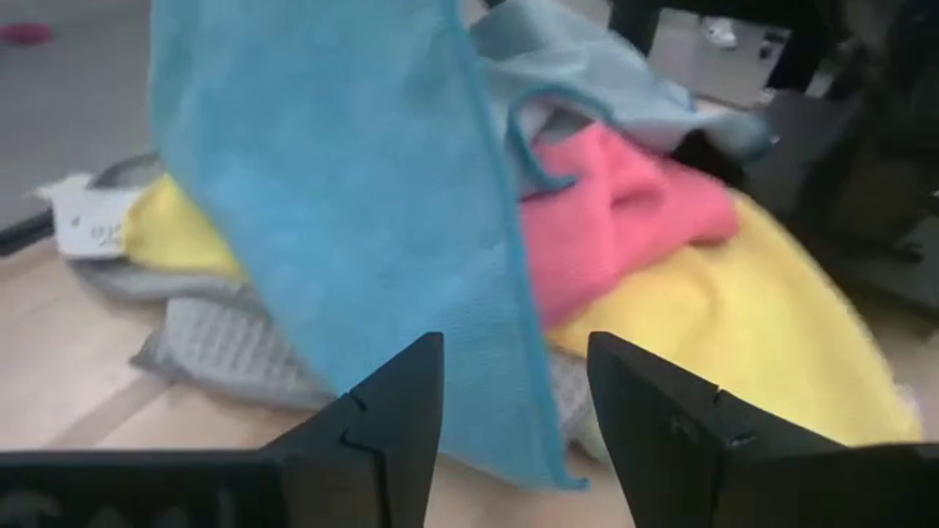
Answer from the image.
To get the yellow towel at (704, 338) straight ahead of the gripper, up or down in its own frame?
down
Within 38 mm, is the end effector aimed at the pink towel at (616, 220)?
No
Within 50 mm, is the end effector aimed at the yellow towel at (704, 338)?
No
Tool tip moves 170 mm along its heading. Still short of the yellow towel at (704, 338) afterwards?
No
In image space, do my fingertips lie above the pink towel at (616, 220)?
No
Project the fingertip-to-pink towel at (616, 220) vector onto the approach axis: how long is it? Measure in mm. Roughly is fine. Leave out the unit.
88
